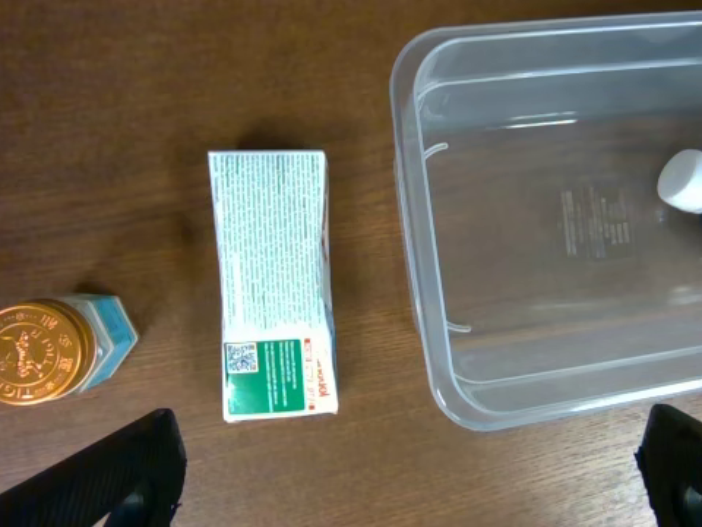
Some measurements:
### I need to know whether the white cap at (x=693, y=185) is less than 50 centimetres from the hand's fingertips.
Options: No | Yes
Yes

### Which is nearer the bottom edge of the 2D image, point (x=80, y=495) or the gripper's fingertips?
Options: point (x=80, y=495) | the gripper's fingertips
point (x=80, y=495)

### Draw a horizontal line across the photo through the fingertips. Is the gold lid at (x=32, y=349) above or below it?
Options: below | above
above

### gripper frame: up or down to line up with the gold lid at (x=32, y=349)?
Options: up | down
down

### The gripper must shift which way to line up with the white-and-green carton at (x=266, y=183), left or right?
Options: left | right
left

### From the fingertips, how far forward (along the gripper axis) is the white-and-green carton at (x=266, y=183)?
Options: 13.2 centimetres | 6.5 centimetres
13.2 centimetres

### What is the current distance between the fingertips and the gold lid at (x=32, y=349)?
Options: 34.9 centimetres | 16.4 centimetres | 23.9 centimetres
16.4 centimetres

